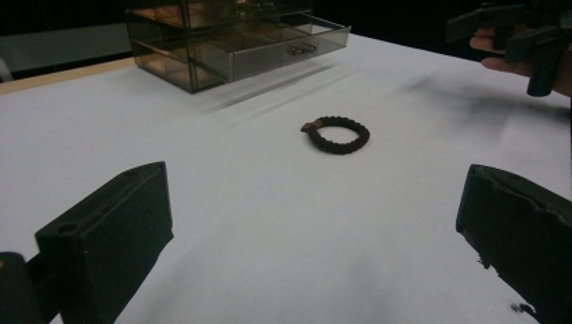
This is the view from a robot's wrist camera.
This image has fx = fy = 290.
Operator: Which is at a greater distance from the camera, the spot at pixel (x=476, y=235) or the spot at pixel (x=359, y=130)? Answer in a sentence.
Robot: Of the two, the spot at pixel (x=476, y=235) and the spot at pixel (x=359, y=130), the farther is the spot at pixel (x=359, y=130).
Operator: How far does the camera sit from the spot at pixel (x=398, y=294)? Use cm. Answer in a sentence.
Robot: The camera sees the spot at pixel (x=398, y=294) at a depth of 16.4 cm.
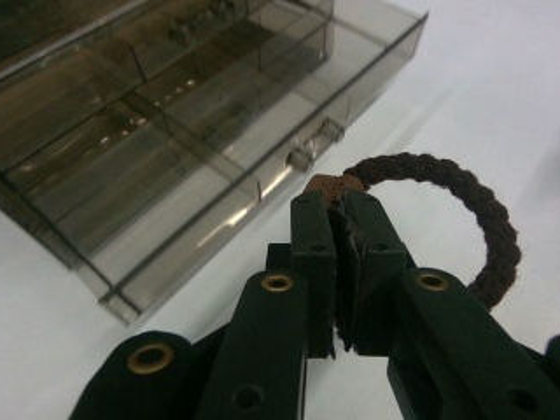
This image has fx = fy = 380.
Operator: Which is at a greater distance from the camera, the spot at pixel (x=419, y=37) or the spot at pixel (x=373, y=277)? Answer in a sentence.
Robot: Of the two, the spot at pixel (x=419, y=37) and the spot at pixel (x=373, y=277), the farther is the spot at pixel (x=419, y=37).
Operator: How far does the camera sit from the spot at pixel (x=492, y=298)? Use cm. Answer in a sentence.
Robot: The camera sees the spot at pixel (x=492, y=298) at a depth of 8.5 cm.
